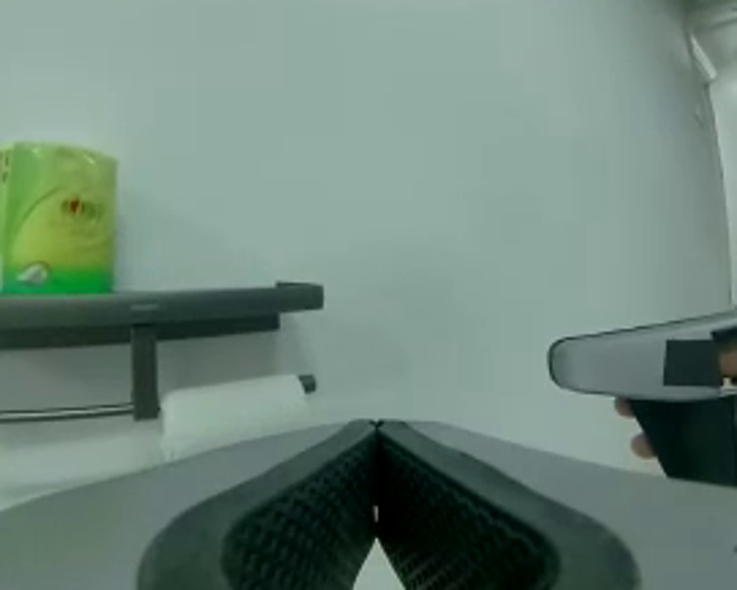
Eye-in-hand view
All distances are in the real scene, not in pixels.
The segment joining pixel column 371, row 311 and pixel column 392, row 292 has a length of 4.1 cm.
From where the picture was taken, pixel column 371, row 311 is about 49.9 cm away.
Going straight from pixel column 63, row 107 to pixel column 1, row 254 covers 15.8 cm.
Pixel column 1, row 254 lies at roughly 21.5 cm from the camera.
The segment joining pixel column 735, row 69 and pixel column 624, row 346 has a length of 377.2 cm.
